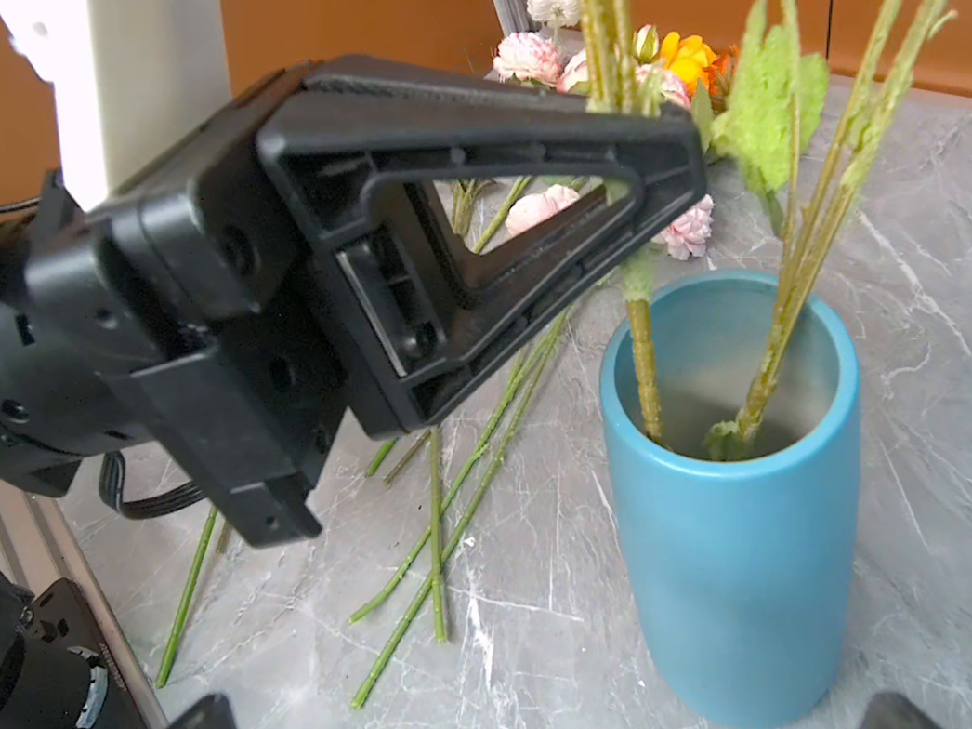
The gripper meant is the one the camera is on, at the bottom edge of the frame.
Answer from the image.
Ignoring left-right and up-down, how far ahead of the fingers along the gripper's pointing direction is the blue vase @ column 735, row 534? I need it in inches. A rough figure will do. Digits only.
3
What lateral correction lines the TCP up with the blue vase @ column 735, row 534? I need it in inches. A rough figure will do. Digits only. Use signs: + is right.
2
